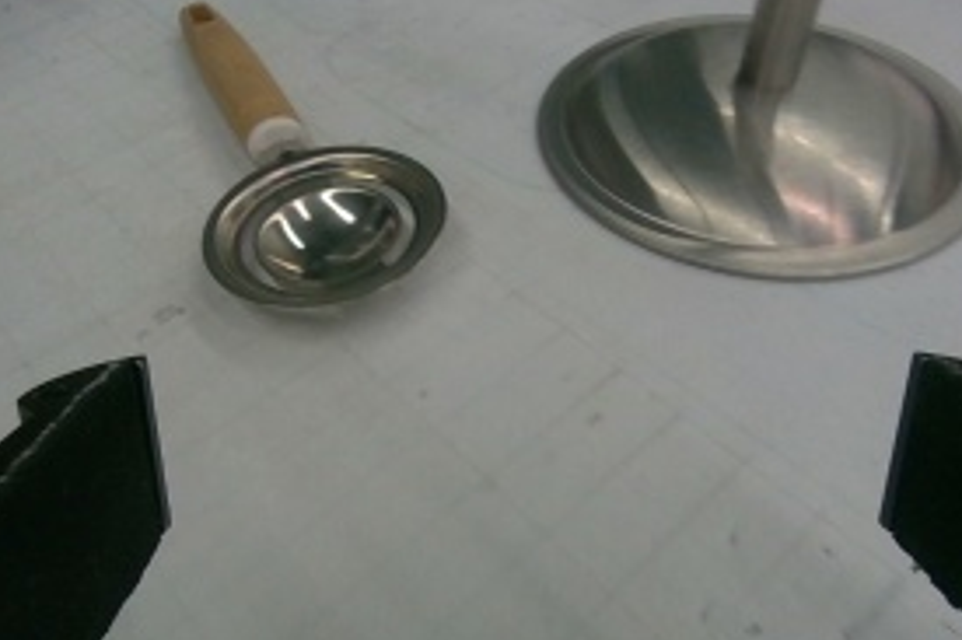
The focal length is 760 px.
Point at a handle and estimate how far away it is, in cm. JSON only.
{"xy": [257, 110], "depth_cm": 25.6}
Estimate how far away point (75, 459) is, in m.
0.074
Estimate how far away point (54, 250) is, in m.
0.249
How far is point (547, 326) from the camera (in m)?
0.211
